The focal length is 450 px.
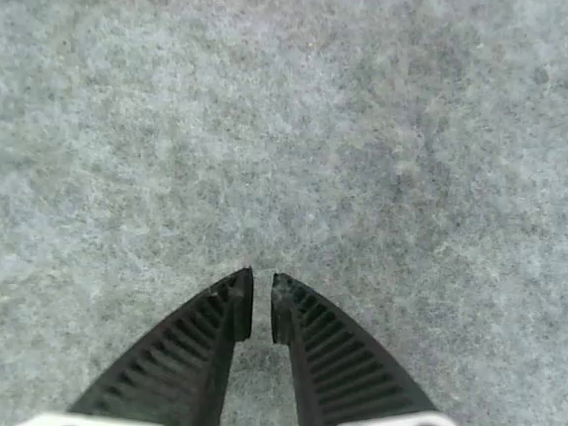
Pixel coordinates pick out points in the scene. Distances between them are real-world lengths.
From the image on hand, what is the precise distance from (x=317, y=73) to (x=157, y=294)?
8.6cm

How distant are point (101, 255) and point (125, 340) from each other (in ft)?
0.085

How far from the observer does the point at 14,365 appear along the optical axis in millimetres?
129

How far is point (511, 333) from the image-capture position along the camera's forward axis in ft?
0.487

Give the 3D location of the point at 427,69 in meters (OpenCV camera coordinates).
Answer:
(0.049, -0.049, 0.151)

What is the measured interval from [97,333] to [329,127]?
0.094m

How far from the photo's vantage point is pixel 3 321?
0.426ft

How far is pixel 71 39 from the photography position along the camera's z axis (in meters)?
0.140

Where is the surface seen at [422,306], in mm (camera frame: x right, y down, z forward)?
(45, 31, 146)

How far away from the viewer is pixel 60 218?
134mm

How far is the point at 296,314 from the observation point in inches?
4.37

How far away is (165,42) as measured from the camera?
143mm

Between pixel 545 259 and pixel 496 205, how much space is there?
0.084ft

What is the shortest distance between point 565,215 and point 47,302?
6.67 inches

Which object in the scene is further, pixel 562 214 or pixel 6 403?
pixel 562 214

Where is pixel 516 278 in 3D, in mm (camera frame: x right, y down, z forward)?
(79, 22, 150)

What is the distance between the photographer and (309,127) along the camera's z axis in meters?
0.145

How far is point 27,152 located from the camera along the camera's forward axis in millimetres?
135

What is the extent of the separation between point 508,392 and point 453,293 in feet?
0.123
